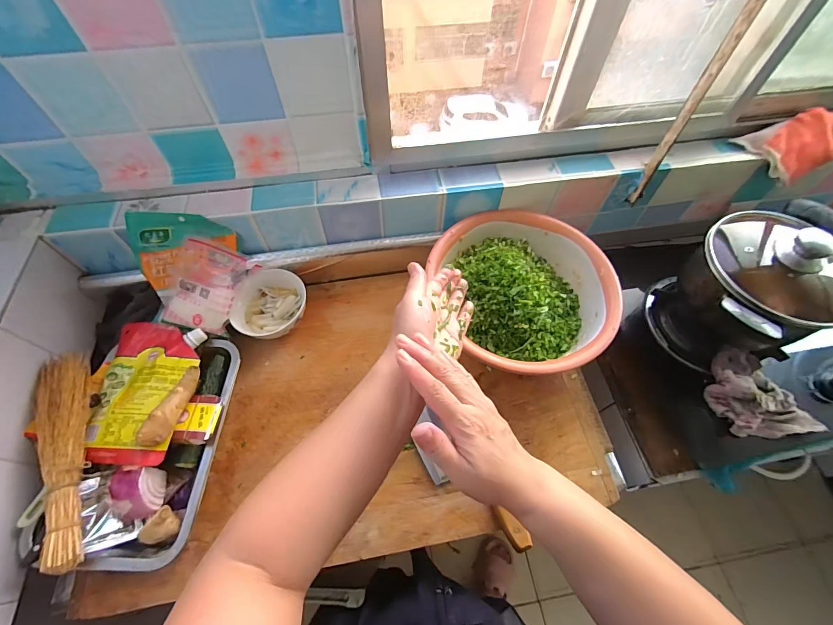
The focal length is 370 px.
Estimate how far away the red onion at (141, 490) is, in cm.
46.6
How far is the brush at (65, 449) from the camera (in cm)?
45.6
